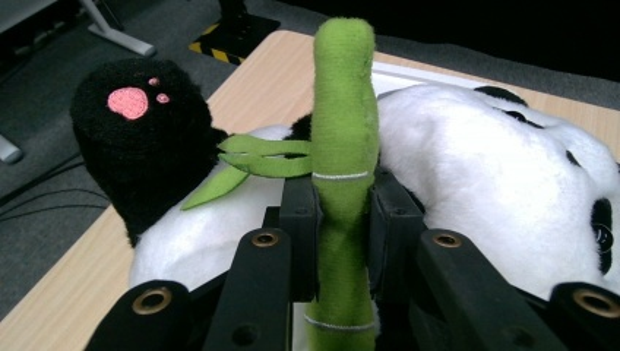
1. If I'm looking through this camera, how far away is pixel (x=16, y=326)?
30.9 centimetres
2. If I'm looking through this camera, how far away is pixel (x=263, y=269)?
6.0 centimetres
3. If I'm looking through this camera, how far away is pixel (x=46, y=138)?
136.5 centimetres
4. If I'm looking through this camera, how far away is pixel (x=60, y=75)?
160.7 centimetres
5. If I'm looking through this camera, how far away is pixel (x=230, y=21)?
156.9 centimetres
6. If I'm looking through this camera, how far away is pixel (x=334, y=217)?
8.9 centimetres
